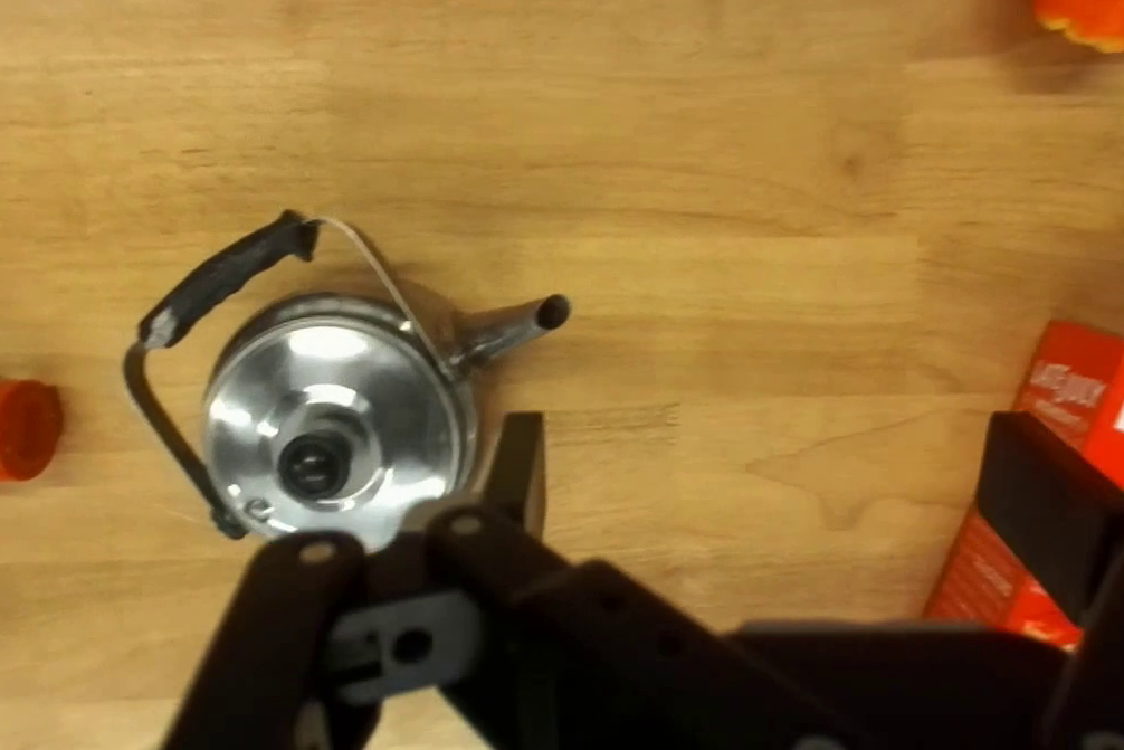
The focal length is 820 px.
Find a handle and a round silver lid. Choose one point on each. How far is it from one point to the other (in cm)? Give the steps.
Handle: at (279, 239), depth: about 30.2 cm
Round silver lid: at (339, 424), depth: about 29.6 cm
Difference across the image: about 7.2 cm
Depth difference = 30.2 - 29.6 = 0.6 cm
Distance = sqrt(difference across the image^2 + depth difference^2) = sqrt(7.2^2 + 0.6^2) = 7.2 cm
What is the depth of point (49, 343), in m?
0.37
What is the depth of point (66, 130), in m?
0.35
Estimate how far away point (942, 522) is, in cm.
41.9
